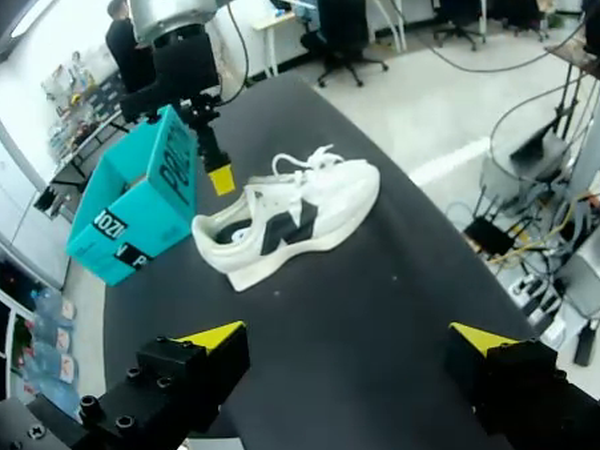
1. Estimate how far from the lens the sneaker at column 297, row 215 is. I need it in m. Answer in JSON.
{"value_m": 0.38}
2. Let me know the depth of pixel column 355, row 89. I need it in m. Answer in JSON.
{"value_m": 2.24}
3. What's the distance between the sneaker at column 297, row 215 and pixel column 284, row 20 (m)? Answer in JSON.
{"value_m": 2.56}
4. Pick the nearer of pixel column 245, row 381 and pixel column 425, row 160. Answer in JSON.
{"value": "pixel column 245, row 381"}
